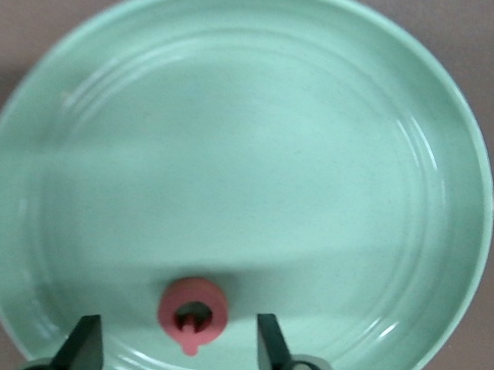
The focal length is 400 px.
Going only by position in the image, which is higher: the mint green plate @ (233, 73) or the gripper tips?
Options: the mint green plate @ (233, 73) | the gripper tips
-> the mint green plate @ (233, 73)
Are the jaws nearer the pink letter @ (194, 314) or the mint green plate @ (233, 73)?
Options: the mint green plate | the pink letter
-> the pink letter
